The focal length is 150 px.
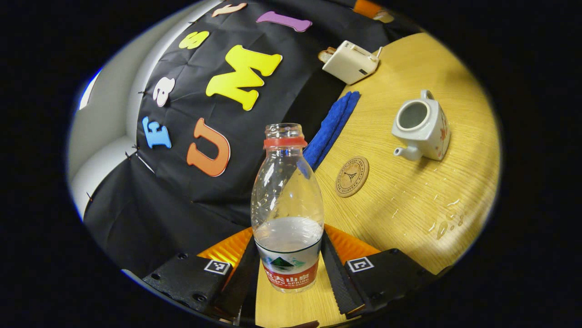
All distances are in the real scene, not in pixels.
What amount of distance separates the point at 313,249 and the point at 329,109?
59.8cm

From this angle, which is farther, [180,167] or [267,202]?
[180,167]

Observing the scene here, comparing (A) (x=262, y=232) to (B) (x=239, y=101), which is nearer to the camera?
(A) (x=262, y=232)

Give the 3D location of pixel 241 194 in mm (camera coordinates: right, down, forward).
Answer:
(-249, 160, 707)

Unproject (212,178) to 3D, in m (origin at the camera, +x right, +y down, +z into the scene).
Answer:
(-0.402, 0.068, 0.677)

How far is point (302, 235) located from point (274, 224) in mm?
22

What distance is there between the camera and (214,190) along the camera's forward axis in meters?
0.687

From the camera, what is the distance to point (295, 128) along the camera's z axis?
98mm

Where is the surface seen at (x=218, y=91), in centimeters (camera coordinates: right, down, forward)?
(-32.7, -39.0, 51.7)

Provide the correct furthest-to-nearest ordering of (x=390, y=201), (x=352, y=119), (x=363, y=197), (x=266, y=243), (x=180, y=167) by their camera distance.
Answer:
1. (x=180, y=167)
2. (x=352, y=119)
3. (x=363, y=197)
4. (x=390, y=201)
5. (x=266, y=243)

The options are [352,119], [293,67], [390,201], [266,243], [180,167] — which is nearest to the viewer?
[266,243]

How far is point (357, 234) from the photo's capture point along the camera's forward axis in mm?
156

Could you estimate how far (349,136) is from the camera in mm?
335

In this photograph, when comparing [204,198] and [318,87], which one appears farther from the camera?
[204,198]

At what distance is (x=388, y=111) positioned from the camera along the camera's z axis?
0.730 feet

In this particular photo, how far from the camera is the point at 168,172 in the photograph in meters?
0.670

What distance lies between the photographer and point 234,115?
56.8 cm

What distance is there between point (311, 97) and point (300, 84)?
0.258 feet

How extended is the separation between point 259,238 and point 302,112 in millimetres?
561

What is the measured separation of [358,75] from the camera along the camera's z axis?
1.225 feet

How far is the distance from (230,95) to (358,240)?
26.85 inches

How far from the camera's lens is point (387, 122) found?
0.218 metres

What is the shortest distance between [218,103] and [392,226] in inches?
28.94
